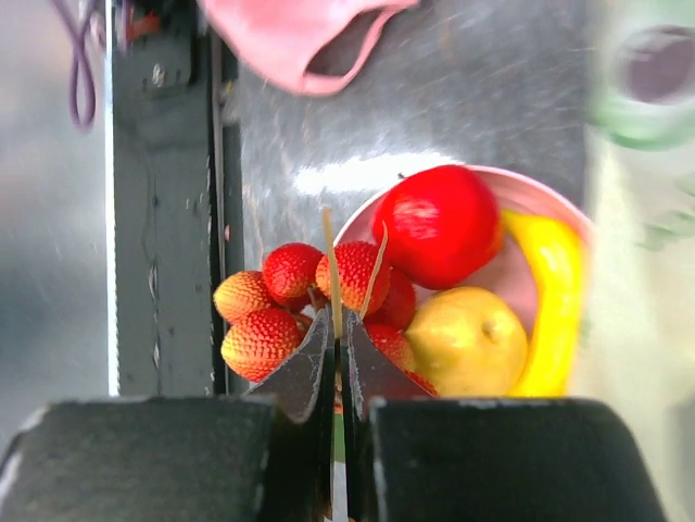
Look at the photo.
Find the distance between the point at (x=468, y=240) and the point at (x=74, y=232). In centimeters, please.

41.2

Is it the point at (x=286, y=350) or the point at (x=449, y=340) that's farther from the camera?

point at (x=449, y=340)

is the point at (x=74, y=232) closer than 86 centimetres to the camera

Yes

